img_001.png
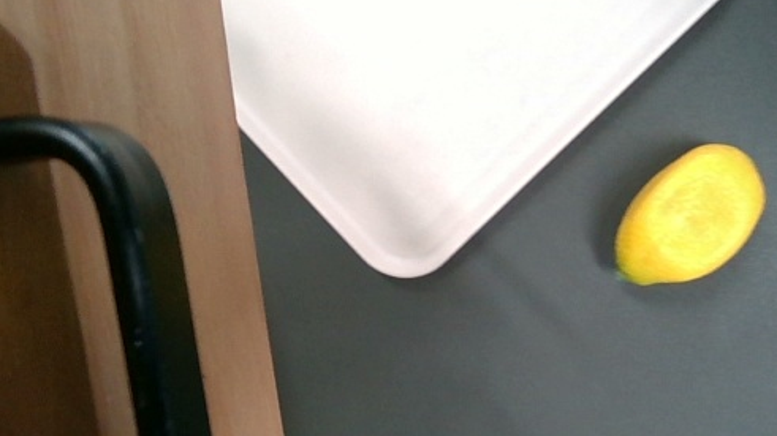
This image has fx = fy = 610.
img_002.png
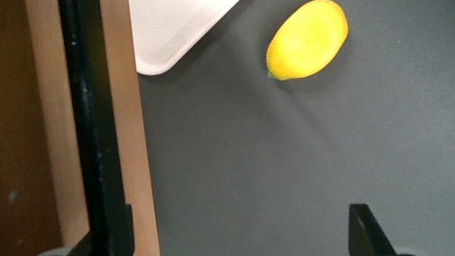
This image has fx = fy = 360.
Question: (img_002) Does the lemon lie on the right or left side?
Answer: right

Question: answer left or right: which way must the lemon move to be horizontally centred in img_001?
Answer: left

